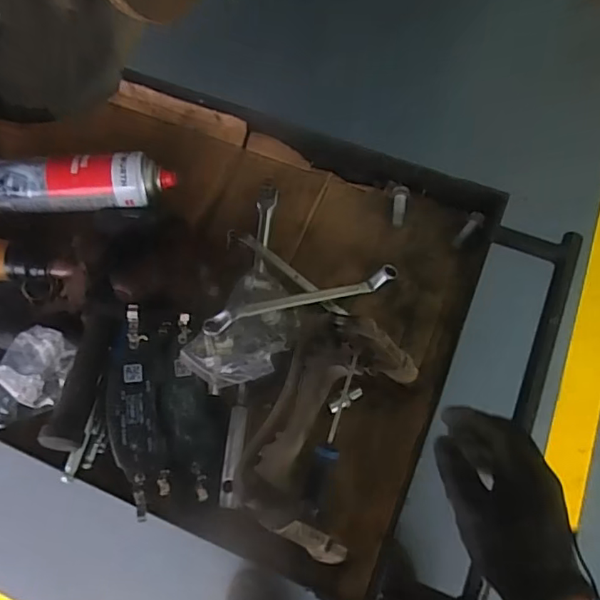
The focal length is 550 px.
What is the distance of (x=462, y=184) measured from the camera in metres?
0.636

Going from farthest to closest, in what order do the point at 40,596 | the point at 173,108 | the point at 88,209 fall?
the point at 40,596 → the point at 173,108 → the point at 88,209

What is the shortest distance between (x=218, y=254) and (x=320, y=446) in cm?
24.0

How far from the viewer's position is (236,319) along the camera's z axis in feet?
1.767

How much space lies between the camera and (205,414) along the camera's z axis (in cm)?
54.4

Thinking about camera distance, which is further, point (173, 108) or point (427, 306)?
point (173, 108)

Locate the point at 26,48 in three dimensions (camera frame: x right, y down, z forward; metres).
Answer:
(-0.175, -0.162, 0.351)

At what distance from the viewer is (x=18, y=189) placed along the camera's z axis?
0.615 meters

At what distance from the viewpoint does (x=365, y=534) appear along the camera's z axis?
0.518 m

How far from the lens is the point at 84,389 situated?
52.2 centimetres

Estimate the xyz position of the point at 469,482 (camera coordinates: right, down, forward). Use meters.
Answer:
(0.122, 0.131, 0.394)

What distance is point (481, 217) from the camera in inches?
24.96

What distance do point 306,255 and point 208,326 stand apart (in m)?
0.157

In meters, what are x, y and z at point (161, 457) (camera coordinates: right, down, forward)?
(-0.131, 0.148, 0.517)

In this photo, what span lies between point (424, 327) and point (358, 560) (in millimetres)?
247

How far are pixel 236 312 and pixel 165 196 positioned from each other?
0.203m

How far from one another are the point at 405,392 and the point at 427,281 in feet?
0.430

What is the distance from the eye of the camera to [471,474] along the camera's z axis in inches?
15.64

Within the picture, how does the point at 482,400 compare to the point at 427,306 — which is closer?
the point at 482,400

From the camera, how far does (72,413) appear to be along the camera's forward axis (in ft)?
1.662

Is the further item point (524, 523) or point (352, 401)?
point (352, 401)

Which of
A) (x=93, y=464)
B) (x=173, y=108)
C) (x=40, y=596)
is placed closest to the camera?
(x=93, y=464)

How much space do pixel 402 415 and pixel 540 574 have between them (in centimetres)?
21.9
